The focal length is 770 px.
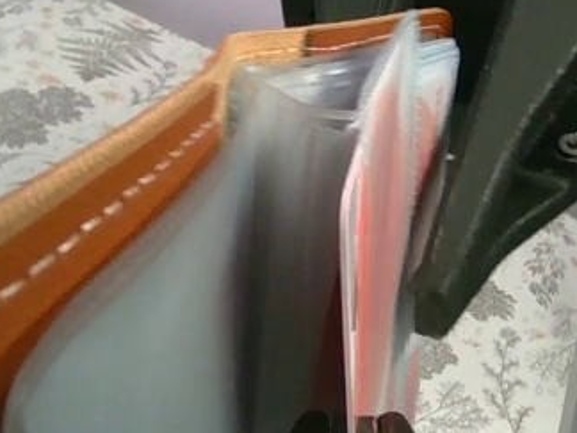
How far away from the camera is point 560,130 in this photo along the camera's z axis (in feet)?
0.56

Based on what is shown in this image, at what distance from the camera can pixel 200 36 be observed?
95.4cm

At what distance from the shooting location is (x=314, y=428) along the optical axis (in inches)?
3.37

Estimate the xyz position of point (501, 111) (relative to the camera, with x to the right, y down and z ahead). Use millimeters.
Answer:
(40, -20, 140)

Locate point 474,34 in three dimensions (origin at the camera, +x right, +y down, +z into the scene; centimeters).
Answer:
(4.3, -4.2, 17.5)

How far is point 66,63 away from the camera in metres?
0.76

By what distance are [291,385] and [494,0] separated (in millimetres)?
104

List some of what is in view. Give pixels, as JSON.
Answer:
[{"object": "grey sleeves", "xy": [170, 410]}, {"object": "reddish card", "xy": [380, 232]}]

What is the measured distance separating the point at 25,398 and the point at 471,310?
56.7 cm

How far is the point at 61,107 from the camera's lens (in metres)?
0.69

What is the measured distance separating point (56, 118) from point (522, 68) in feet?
1.95

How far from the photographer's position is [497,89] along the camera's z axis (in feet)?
0.46

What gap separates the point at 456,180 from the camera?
0.446ft

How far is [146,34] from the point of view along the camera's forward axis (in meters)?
0.86

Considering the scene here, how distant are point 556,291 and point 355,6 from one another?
0.56 metres
